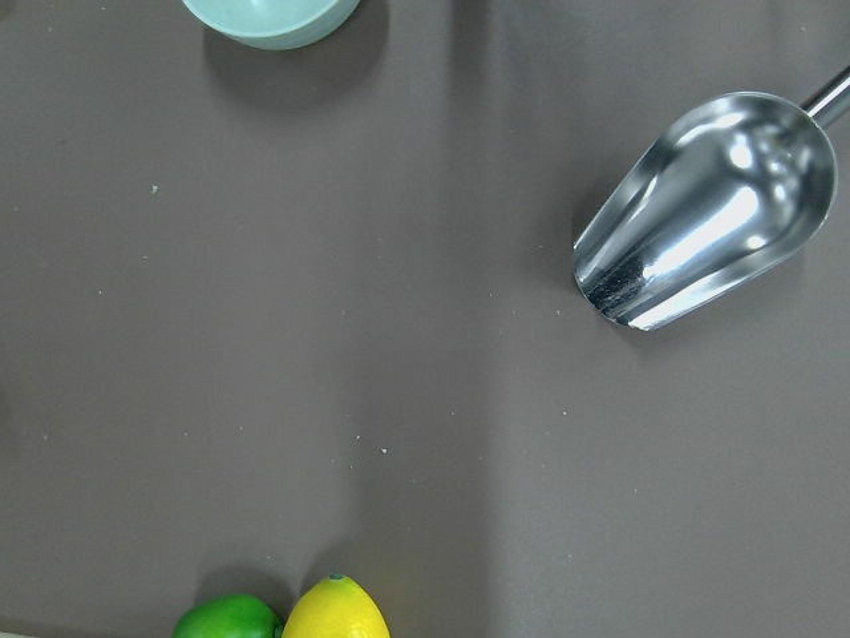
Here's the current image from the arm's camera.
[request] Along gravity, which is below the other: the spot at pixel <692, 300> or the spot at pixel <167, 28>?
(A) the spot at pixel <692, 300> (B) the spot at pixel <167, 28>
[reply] B
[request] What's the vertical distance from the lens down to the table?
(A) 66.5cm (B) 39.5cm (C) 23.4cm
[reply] B
